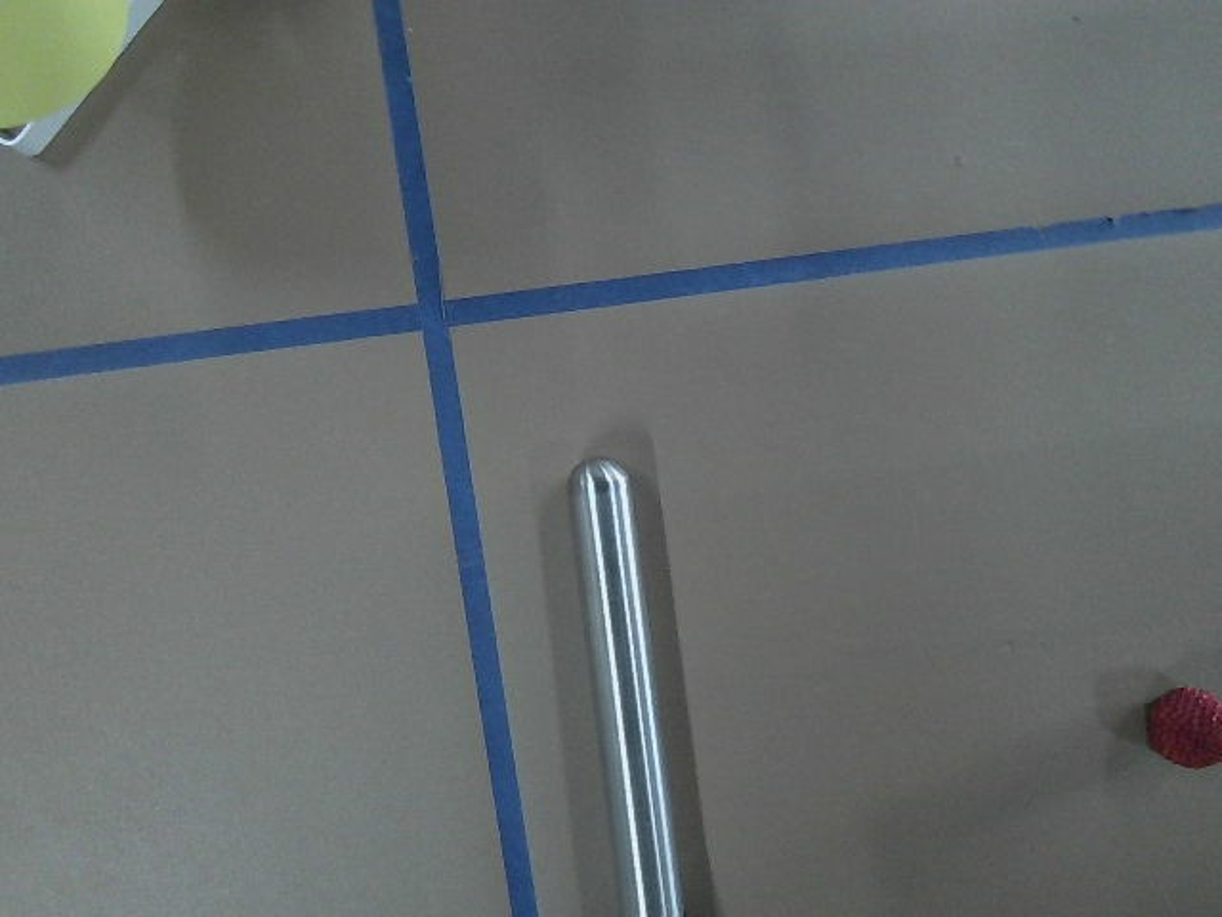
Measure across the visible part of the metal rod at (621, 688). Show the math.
Actual size ≈ 2.2 cm
Edges: (597, 692), (653, 685)
Size in the image = √((653 - 597)² + (692 - 685)²) = 56 px
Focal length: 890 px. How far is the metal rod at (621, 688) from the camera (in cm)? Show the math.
Distance = focal length · actual size / size in the image = 890 · 2.2 / 56 = 35.0 cm
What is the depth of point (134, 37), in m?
0.307
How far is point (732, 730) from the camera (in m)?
0.346
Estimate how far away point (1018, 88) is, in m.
0.339
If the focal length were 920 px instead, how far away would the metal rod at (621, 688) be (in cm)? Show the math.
Distance = focal length · actual size / size in the image = 920 · 2.2 / 56 = 36.1 cm
